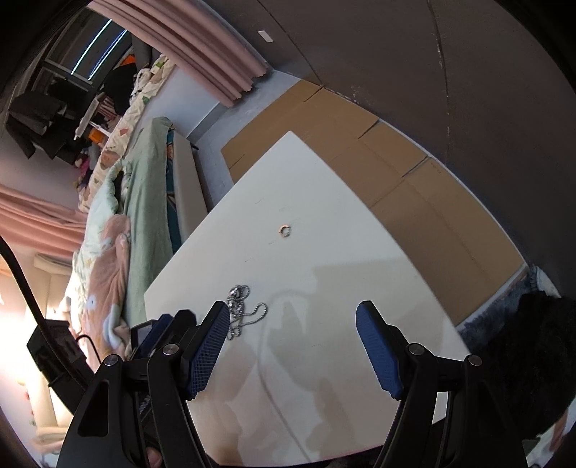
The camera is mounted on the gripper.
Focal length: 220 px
Q: Estimate depth: the table at 324,288. Measure in millimeters. Just the number.
A: 198
Q: the depth at the spot at 291,194 (millimeters)? Just the number.
A: 246
Q: Farther one, the spot at 458,118 or the spot at 405,153?
A: spot at 405,153
Q: Estimate how far from the lens the spot at 158,192 is. Measure in millimeters. Just the number.
A: 705
Q: What depth would a depth sensor at the camera report for the spot at 473,215 (millimeters)? Just the number.
A: 464
Q: In this picture, how far from the camera is the spot at 307,112 (millimeters)? Just the number.
A: 918
Q: I'd like the distance from the camera to the spot at 435,385. Measure in millimeters. Just the number.
A: 51
